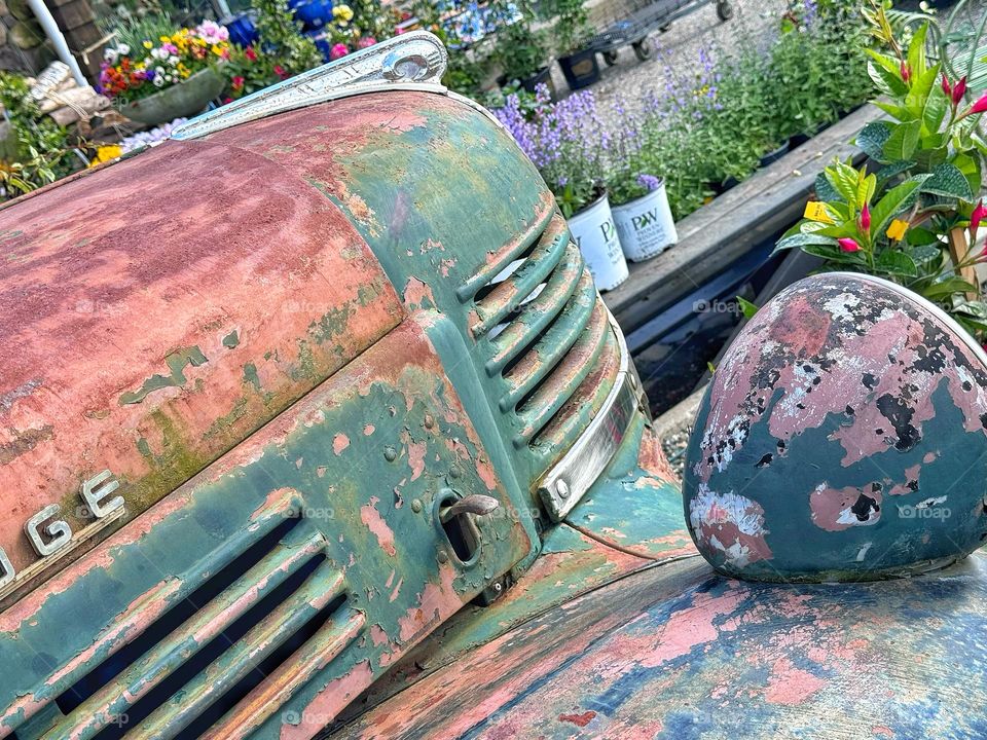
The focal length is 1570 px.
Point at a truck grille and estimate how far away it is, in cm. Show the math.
Position in the image: (544, 337)
Opposite edges: (529, 226), (556, 456)
Size in the image = sqrt((556 - 529)**2 + (456 - 226)**2) = 232 px
Physical size ~ 27.8 cm
Distance = focal length * physical size / size in the image = 1570 * 27.8 / 232 = 188.1 cm
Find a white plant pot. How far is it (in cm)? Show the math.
Position in the image: (599, 244)
Opposite edges: (588, 206), (613, 287)
Size in the image = sqrt((613 - 588)**2 + (287 - 206)**2) = 85 px
Physical size ~ 16.4 cm
Distance = focal length * physical size / size in the image = 1570 * 16.4 / 85 = 302.9 cm
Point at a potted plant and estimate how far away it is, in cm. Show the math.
Position in the image: (573, 174)
Opposite edges: (538, 87), (618, 283)
Size in the image = sqrt((618 - 538)**2 + (283 - 87)**2) = 212 px
Physical size ~ 43.0 cm
Distance = focal length * physical size / size in the image = 1570 * 43.0 / 212 = 318.4 cm
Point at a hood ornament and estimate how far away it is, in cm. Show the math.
Position in the image: (336, 82)
Opposite edges: (172, 134), (445, 51)
Size in the image = sqrt((445 - 172)**2 + (134 - 51)**2) = 285 px
Physical size ~ 37.4 cm
Distance = focal length * physical size / size in the image = 1570 * 37.4 / 285 = 206.0 cm
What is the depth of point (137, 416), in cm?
153.8
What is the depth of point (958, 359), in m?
1.50
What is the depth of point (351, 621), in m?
1.61
